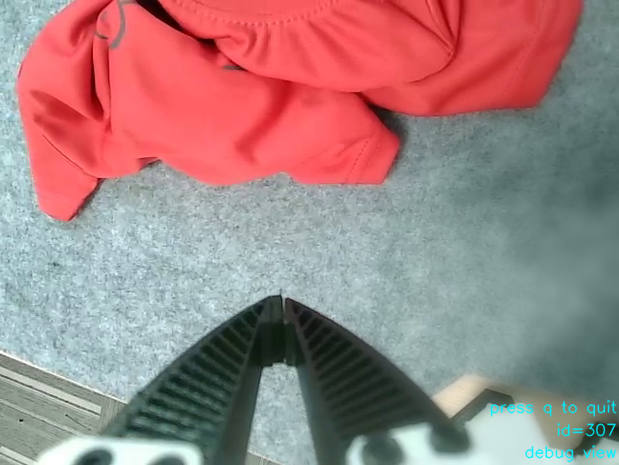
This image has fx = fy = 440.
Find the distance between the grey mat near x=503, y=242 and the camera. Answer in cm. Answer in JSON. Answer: {"value_cm": 21.7}
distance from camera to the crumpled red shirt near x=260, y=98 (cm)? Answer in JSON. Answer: {"value_cm": 20.2}
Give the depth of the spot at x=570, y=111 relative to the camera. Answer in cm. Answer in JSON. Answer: {"value_cm": 20.4}
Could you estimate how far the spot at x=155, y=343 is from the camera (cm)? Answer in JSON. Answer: {"value_cm": 27.2}
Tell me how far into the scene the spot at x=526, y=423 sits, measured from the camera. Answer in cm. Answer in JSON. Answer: {"value_cm": 19.8}
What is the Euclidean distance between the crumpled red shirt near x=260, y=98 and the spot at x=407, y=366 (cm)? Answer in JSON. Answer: {"value_cm": 15.7}
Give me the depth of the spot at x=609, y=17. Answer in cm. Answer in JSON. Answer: {"value_cm": 19.5}
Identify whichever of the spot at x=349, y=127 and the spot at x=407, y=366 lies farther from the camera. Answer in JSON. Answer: {"value": "spot at x=407, y=366"}
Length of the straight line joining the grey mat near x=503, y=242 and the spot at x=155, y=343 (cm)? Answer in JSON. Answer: {"value_cm": 20.9}
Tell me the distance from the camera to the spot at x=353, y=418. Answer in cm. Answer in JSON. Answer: {"value_cm": 8.3}
